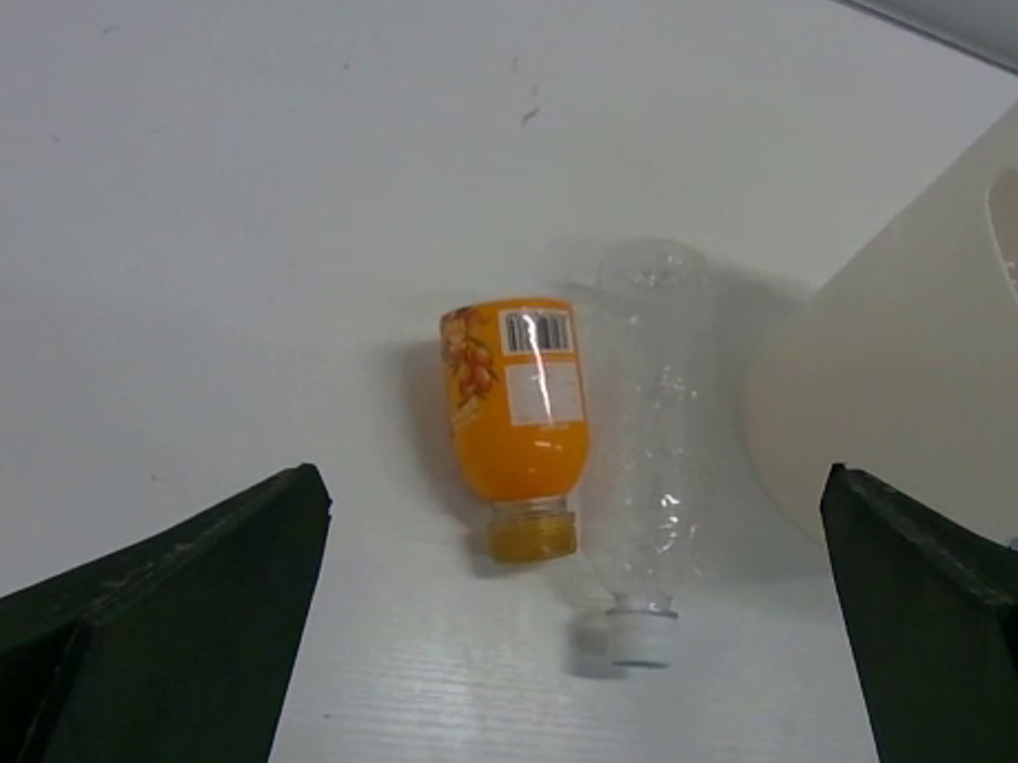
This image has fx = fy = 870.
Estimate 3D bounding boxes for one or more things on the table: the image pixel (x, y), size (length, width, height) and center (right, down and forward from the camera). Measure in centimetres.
1. orange bottle: [513, 371], [10.6, 5.5, 7.0], [0.1, 2.7, 39.5] cm

